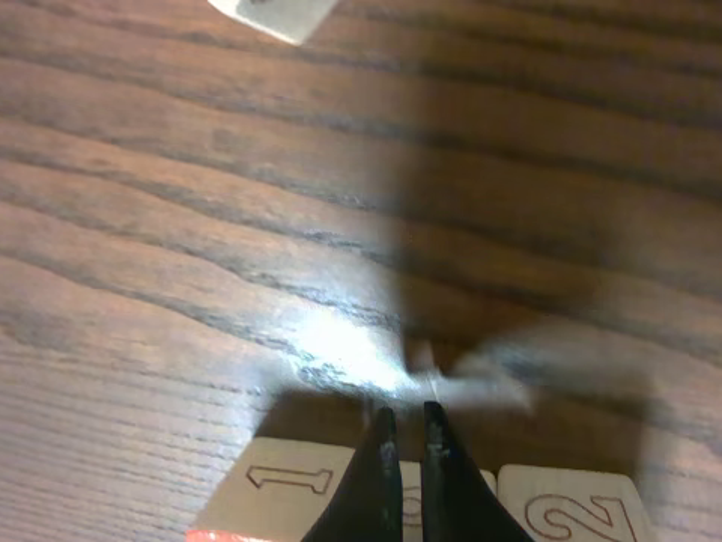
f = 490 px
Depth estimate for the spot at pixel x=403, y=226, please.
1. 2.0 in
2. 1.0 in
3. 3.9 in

3.

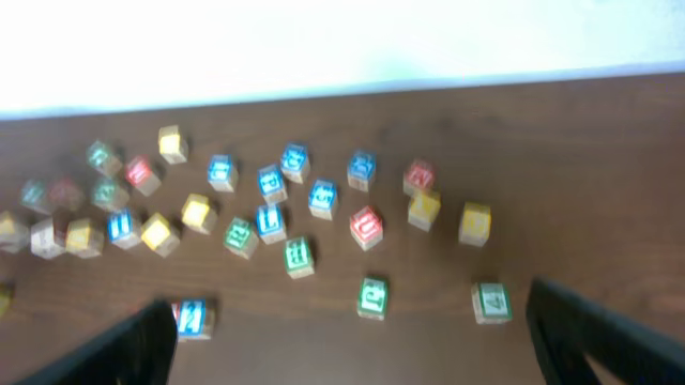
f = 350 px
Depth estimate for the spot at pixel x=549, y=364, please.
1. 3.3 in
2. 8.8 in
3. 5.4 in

1.

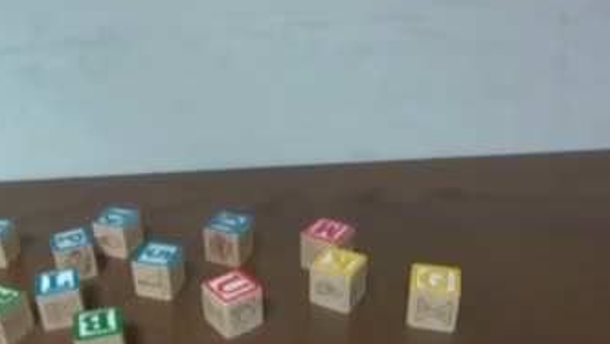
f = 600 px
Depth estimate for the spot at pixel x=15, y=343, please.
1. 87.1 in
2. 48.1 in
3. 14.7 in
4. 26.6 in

3.

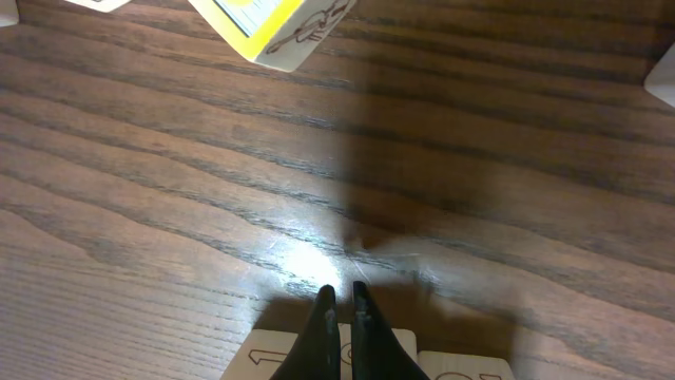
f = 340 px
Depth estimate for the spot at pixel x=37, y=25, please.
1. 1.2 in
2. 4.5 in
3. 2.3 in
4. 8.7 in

2.

